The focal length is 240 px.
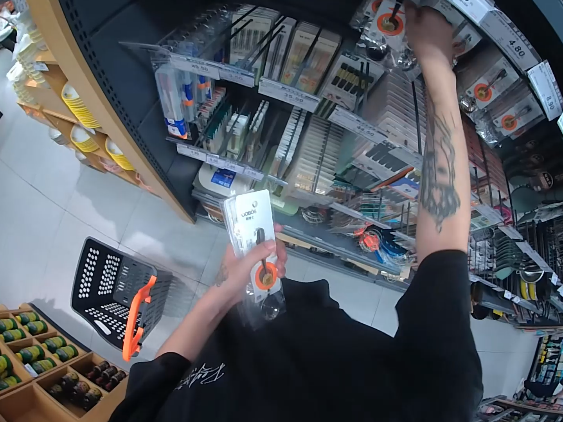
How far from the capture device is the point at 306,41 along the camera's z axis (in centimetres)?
50.8

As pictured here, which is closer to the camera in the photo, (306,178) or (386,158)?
(386,158)

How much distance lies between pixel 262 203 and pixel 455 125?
29.1cm

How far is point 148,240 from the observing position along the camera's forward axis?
141.3 cm

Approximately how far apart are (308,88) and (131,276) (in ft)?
4.659

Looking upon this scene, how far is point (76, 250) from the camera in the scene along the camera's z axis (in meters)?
1.290

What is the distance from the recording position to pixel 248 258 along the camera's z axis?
325 millimetres

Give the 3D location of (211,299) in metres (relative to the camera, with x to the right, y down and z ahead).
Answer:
(-0.106, 0.132, 0.334)

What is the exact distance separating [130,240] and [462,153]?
1.718 meters

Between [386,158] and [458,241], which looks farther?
[386,158]

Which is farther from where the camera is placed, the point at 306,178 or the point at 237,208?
the point at 306,178

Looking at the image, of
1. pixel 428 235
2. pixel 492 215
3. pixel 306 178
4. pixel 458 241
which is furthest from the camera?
pixel 306 178

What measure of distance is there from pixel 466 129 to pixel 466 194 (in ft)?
1.558

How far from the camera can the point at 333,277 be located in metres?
1.567

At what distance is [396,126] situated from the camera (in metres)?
0.450

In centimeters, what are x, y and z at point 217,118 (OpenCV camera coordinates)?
(-21.6, -31.4, 75.4)

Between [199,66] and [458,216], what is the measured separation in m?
0.455

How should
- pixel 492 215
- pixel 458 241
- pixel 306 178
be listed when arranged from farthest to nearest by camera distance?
1. pixel 306 178
2. pixel 492 215
3. pixel 458 241

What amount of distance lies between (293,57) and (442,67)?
0.455m

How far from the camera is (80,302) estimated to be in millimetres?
813

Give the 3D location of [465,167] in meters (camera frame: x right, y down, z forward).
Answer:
(0.239, -0.058, 0.243)

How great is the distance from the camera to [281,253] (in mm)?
372

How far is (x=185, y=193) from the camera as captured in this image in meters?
1.097
